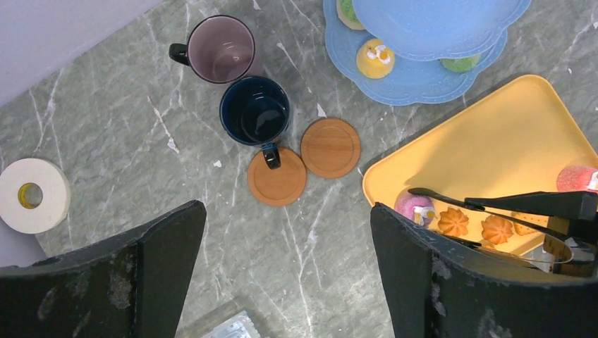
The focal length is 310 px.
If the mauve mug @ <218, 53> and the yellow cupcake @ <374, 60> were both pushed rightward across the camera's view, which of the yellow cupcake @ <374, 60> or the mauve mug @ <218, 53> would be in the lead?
the yellow cupcake

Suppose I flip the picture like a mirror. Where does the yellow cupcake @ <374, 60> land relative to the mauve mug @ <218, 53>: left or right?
left

